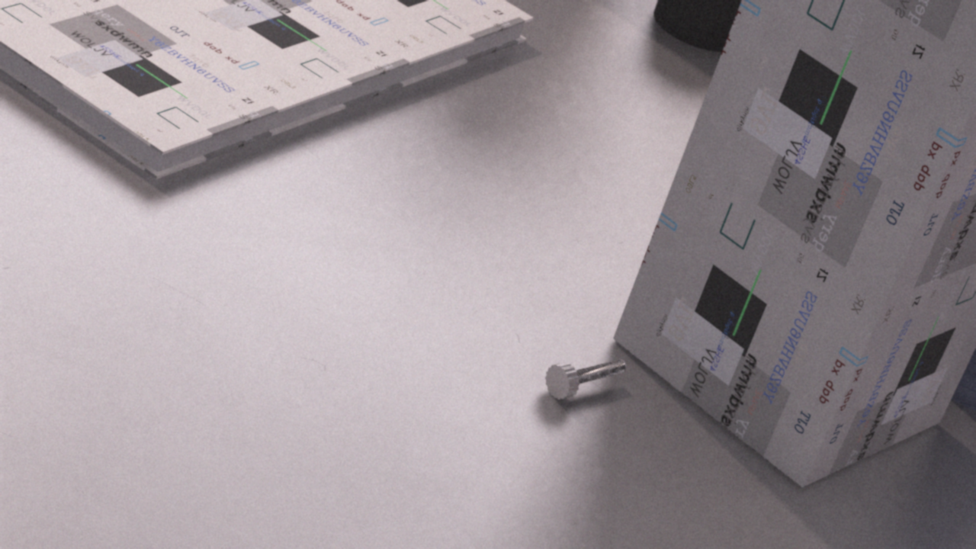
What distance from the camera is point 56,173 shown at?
66.8cm

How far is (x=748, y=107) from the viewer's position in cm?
62.7

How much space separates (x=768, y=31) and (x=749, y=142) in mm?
31

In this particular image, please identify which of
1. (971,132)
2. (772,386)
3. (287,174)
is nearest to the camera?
(971,132)

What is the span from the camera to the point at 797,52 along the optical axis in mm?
613

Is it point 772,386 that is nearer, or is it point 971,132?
point 971,132

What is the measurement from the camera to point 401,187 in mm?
716

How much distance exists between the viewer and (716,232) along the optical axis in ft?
2.111

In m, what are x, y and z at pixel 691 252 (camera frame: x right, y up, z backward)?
(0.055, 0.006, -0.651)

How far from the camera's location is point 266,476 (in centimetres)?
58.2

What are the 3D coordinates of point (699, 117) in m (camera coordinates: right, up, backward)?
(0.056, 0.042, -0.639)

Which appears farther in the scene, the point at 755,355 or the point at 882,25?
the point at 755,355

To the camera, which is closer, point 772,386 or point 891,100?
point 891,100

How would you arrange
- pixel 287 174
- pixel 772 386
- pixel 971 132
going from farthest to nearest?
pixel 287 174 > pixel 772 386 > pixel 971 132

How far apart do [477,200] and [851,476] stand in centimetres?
14.5

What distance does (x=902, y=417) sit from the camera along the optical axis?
66.6cm

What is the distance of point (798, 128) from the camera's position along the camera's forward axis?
61.8 centimetres

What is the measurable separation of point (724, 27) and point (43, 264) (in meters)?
0.313

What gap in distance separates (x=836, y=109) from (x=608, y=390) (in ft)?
0.341

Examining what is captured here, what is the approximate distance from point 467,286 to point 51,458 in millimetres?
157

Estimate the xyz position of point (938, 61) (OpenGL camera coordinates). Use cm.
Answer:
(11.0, 5.2, -58.5)

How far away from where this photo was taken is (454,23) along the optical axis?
0.797 metres
